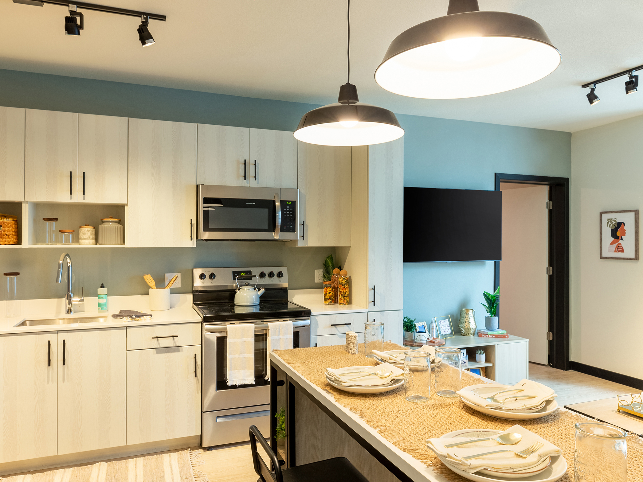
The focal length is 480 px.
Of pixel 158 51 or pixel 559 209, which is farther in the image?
pixel 559 209

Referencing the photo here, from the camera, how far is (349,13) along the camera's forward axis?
7.69 feet

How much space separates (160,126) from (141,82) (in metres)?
0.45

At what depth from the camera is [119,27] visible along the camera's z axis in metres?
2.61

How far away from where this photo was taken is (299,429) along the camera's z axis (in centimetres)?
242

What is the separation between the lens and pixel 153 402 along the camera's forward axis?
10.1 ft

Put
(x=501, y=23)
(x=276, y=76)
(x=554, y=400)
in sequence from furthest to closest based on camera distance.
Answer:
1. (x=276, y=76)
2. (x=554, y=400)
3. (x=501, y=23)

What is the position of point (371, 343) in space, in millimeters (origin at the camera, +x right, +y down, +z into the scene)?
(234, 487, 2271)

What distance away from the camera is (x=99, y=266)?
11.3 ft

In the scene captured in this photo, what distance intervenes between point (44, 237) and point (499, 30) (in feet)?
10.7

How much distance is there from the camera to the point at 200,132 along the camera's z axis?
344cm

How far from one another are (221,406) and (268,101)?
241 centimetres

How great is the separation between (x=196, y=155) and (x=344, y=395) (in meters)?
2.34

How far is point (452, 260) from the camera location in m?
4.45

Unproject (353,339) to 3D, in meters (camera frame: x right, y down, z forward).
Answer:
(0.15, 0.46, 2.24)

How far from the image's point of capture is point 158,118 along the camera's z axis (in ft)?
11.8

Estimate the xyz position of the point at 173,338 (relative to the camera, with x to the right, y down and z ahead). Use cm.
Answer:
(-98, 64, 312)

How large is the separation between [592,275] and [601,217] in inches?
23.4

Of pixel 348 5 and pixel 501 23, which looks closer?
pixel 501 23

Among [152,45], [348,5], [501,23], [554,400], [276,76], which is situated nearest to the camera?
[501,23]

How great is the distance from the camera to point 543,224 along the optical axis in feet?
17.4

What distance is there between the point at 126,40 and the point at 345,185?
188 centimetres

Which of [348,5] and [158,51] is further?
[158,51]
